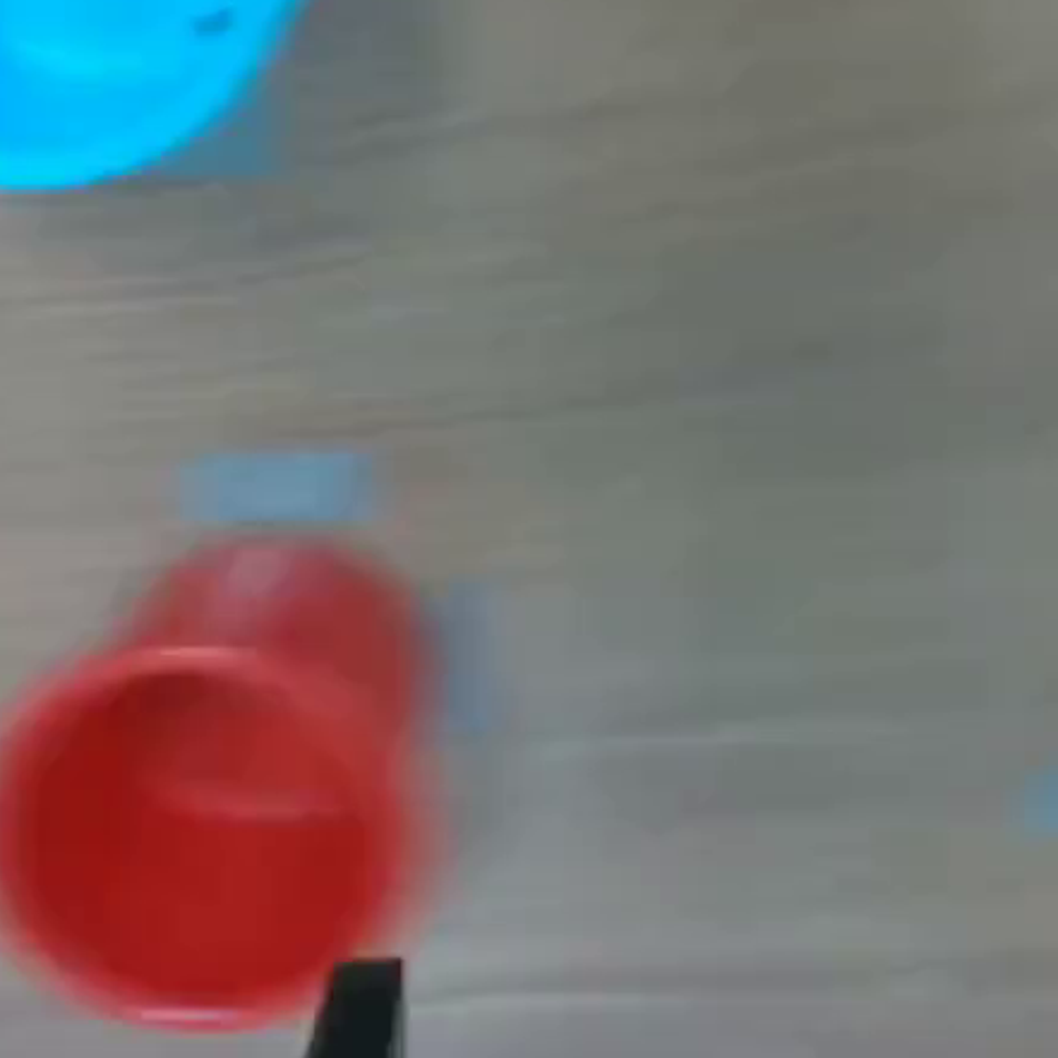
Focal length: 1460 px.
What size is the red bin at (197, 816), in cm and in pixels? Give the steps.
True size ≈ 11.2 cm
Edge pixels: (36, 968), (421, 625)
Apparent size = √((421 − 36)² + (968 − 625)²) = 516 px
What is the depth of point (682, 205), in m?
0.32
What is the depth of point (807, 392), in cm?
33.5
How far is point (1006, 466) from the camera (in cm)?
34.0
